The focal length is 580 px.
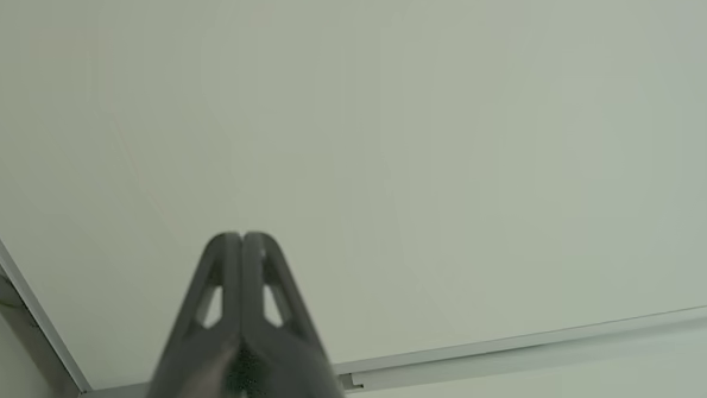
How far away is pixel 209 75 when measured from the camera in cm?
62.8

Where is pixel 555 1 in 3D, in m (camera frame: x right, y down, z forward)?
(0.203, -0.202, 0.637)

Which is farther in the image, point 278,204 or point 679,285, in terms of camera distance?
point 679,285

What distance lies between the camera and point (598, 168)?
0.753m

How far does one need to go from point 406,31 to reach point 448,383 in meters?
0.568

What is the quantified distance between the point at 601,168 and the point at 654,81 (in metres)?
0.112

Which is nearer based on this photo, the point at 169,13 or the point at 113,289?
the point at 169,13

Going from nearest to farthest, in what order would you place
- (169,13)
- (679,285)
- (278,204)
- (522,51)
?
(169,13), (522,51), (278,204), (679,285)

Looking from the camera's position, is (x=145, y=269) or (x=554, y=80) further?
(x=145, y=269)

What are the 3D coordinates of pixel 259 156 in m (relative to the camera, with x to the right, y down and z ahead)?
(-0.112, -0.051, 0.690)

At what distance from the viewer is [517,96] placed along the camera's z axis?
69.1 centimetres

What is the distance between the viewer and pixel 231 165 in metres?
0.692

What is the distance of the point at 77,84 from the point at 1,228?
0.241 m

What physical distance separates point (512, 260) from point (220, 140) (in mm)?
421

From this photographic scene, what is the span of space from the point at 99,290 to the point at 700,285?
83.5cm

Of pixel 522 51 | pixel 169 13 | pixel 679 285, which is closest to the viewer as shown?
pixel 169 13

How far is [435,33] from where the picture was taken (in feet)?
2.095

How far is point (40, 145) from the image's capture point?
643 millimetres

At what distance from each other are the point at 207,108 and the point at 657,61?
49.4 centimetres

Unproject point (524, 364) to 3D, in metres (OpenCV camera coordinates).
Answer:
(0.256, 0.252, 0.933)

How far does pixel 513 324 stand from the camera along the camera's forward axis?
0.885 meters

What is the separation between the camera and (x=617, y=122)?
723 mm

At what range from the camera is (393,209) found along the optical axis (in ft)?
2.469
